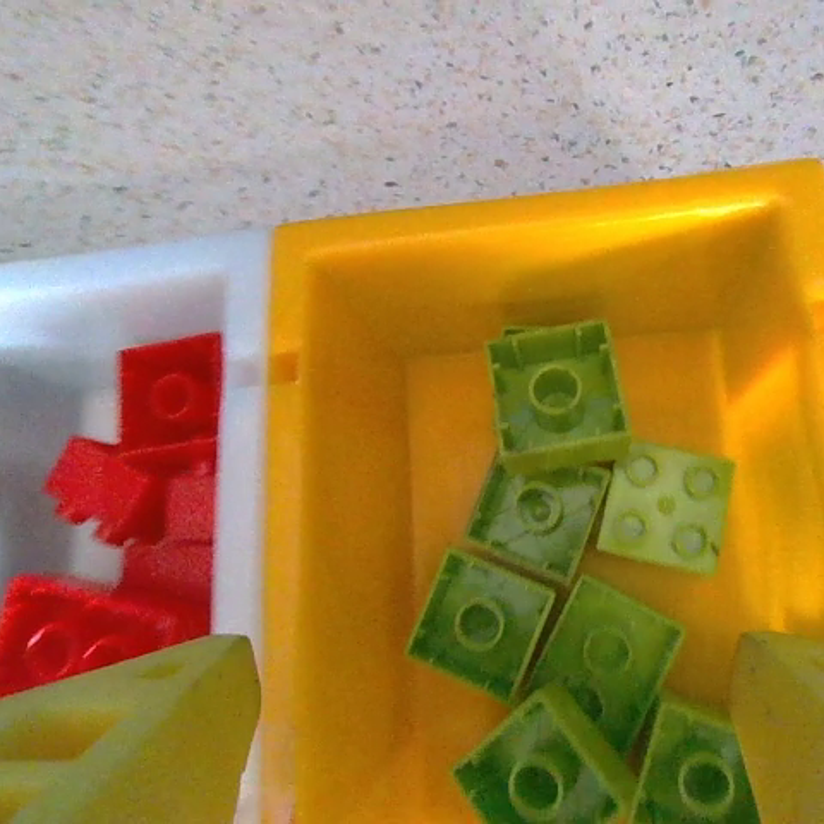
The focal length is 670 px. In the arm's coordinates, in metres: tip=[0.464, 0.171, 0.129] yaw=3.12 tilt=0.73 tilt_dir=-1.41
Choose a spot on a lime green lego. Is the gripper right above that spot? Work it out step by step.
Lime green lego: pixel (562, 416)
Going straight down, the gripper lands at: (546, 632)
Error right in the picture ≈ 0.007 m
Error up in the picture ≈ 0.052 m
Picture right, in the arm's axes = (cos(yaw), sin(yaw)) = (cos(3.12), sin(3.12)) = (-1.000, 0.022)
Picture up, in the arm's axes = (-sin(yaw), cos(yaw)) = (-0.022, -1.000)
Move = error right · picture right + error up · picture up = 0.007 · (-1.000, 0.022) + 0.052 · (-0.022, -1.000) = (-0.008, -0.052) m
New position = tip + move = (0.464, 0.171) + (-0.008, -0.052) = (0.456, 0.119) m
Length of the move = √((-0.008)² + (-0.052)²) = 0.053 m
Lined up (within 0.02 m)? 0.053 ≥ 0.02, so no
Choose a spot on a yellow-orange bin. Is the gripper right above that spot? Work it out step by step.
Yellow-orange bin: pixel (714, 278)
Going straight down, the gripper lands at: (546, 632)
Error right in the picture ≈ 0.046 m
Error up in the picture ≈ 0.085 m
Picture right, in the arm's axes = (cos(yaw), sin(yaw)) = (cos(3.12), sin(3.12)) = (-1.000, 0.022)
Picture up, in the arm's axes = (-sin(yaw), cos(yaw)) = (-0.022, -1.000)
Move = error right · picture right + error up · picture up = 0.046 · (-1.000, 0.022) + 0.085 · (-0.022, -1.000) = (-0.048, -0.084) m
New position = tip + move = (0.464, 0.171) + (-0.048, -0.084) = (0.416, 0.087) m
Length of the move = √((-0.048)² + (-0.084)²) = 0.097 m
Lined up (within 0.02 m)? 0.097 ≥ 0.02, so no
